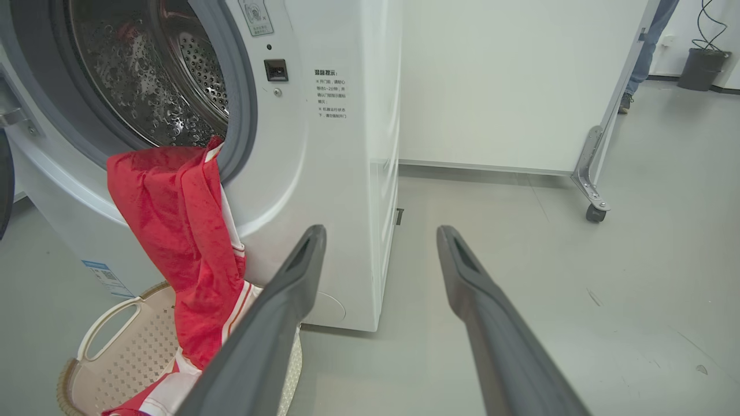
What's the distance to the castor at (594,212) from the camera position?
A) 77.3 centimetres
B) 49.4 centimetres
A)

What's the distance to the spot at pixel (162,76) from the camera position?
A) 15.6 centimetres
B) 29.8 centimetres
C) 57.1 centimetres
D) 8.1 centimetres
C)

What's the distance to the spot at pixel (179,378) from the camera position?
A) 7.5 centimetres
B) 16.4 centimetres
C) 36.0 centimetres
C)

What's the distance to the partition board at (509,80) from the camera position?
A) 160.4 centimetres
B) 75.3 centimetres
B)

